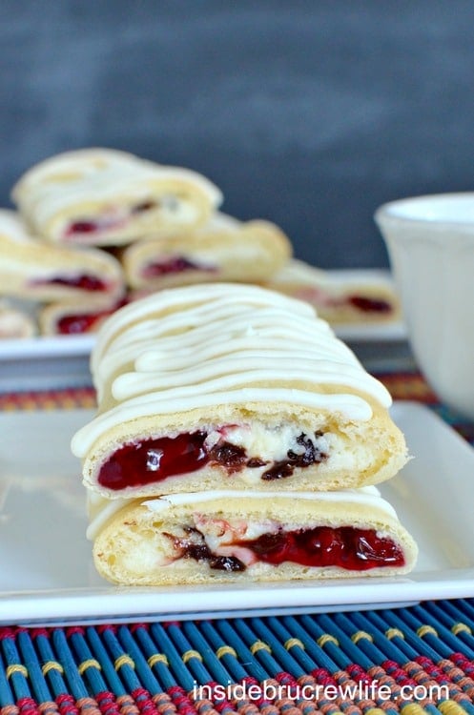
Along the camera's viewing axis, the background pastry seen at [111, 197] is 63 cm out.
